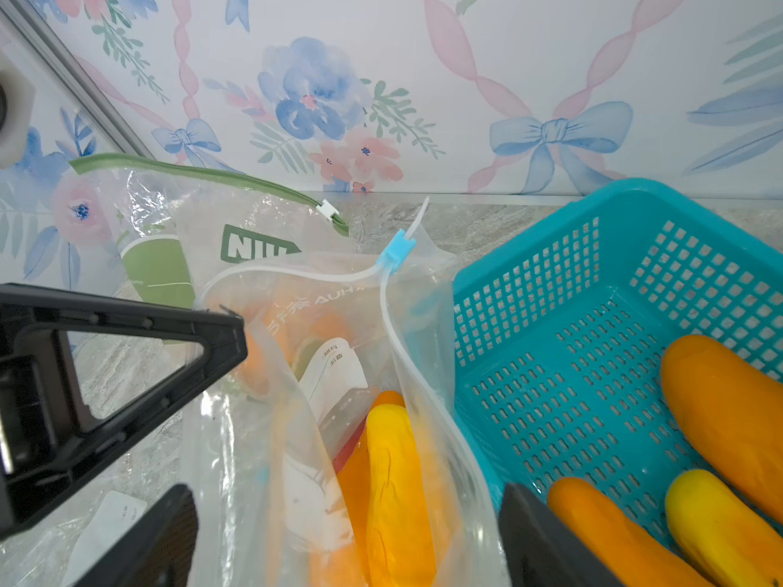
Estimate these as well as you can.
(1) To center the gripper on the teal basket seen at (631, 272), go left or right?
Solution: right
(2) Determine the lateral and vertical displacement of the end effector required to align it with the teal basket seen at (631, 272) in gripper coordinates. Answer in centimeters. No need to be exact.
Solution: right: 28, down: 9
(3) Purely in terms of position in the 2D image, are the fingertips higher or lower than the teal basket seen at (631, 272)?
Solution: lower
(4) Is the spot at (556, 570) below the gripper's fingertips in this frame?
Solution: yes
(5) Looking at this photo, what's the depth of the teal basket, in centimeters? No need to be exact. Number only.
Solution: 40
